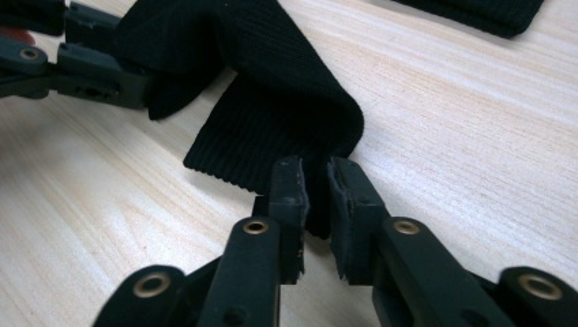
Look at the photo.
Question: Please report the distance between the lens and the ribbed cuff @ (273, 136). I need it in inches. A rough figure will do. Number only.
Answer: 4

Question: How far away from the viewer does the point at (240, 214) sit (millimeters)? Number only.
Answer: 115

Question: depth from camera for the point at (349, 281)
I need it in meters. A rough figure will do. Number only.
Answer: 0.08

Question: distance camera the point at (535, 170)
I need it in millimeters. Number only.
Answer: 105

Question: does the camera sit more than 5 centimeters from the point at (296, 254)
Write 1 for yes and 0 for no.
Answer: 1

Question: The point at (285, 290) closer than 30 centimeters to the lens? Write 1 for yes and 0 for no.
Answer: 1

